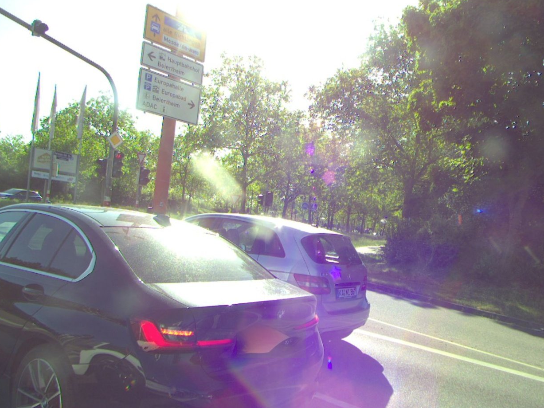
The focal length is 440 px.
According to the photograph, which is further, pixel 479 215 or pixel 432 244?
pixel 479 215

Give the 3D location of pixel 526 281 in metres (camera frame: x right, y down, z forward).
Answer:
(7.77, 2.25, 12.53)

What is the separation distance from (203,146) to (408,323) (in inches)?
1219

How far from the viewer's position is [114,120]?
133 feet

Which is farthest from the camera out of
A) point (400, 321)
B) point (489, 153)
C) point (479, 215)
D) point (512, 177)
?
point (479, 215)

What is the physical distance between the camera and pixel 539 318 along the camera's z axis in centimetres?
975

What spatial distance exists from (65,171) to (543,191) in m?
34.1

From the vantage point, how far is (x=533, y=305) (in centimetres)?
1116

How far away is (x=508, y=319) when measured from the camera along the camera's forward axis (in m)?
9.83

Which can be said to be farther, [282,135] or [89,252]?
[282,135]

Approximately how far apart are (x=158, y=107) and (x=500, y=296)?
1131cm

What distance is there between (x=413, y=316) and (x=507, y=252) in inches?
234

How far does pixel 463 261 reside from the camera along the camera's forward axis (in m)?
14.9

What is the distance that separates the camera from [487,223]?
16252 mm

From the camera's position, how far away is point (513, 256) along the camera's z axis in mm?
12976

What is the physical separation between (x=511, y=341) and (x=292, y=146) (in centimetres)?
2659

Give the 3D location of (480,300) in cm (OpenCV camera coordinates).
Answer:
(575, 254, 1145)

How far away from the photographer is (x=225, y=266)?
10.3ft

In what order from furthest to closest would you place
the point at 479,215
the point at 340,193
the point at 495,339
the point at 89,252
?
the point at 340,193 → the point at 479,215 → the point at 495,339 → the point at 89,252

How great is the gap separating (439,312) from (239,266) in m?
8.38

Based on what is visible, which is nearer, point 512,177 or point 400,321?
point 400,321

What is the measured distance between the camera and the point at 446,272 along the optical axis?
14633 millimetres

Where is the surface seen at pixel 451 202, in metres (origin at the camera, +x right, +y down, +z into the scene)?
(7.89, -0.07, 18.59)
